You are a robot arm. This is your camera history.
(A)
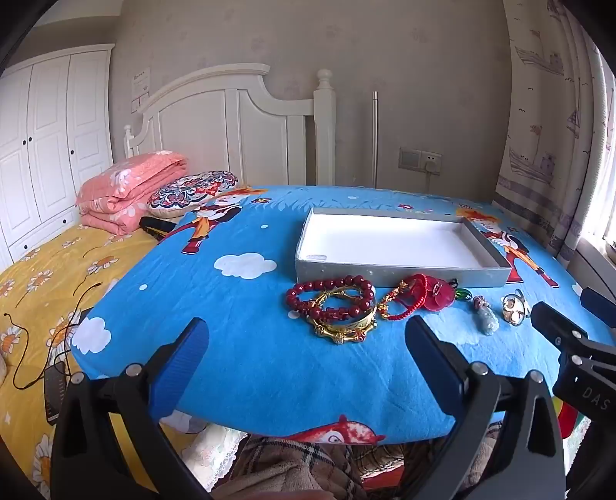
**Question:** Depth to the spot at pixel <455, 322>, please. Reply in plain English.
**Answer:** Measured from the camera, the spot at pixel <455, 322> is 20.8 centimetres away.

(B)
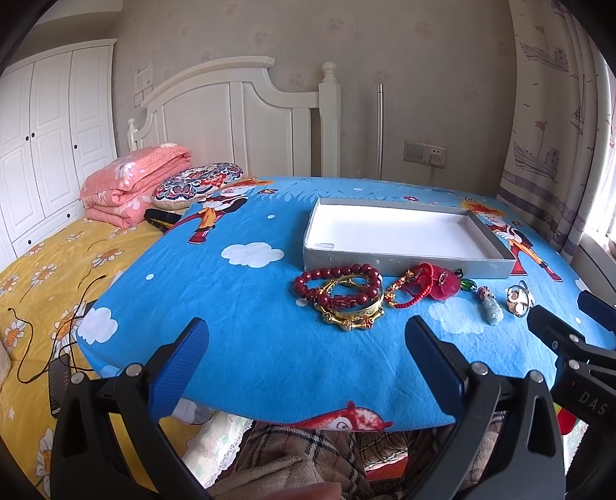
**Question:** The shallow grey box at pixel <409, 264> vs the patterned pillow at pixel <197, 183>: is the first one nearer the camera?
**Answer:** Yes.

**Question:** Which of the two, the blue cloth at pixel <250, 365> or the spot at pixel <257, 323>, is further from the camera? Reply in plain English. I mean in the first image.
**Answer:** Of the blue cloth at pixel <250, 365> and the spot at pixel <257, 323>, the camera is farther from the spot at pixel <257, 323>.

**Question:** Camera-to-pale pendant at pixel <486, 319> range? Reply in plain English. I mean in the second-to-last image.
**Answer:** The z-distance from the camera to the pale pendant at pixel <486, 319> is 19.2 centimetres.

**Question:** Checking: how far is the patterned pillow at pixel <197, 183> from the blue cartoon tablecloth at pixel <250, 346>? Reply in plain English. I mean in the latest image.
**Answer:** The distance separating the patterned pillow at pixel <197, 183> and the blue cartoon tablecloth at pixel <250, 346> is roughly 70.3 centimetres.

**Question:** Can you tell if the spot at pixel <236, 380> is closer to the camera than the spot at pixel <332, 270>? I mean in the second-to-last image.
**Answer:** Yes.

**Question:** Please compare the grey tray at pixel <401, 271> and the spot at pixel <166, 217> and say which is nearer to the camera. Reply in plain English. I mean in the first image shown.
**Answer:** Between the grey tray at pixel <401, 271> and the spot at pixel <166, 217>, the lens is nearest to the grey tray at pixel <401, 271>.

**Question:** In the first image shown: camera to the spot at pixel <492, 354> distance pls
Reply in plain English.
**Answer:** The depth of the spot at pixel <492, 354> is 16.5 centimetres.

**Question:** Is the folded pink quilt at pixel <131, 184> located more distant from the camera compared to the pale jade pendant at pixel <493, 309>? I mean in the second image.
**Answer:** Yes.

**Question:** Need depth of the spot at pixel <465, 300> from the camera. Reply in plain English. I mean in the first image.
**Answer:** Seen from the camera, the spot at pixel <465, 300> lies at a depth of 23.4 centimetres.

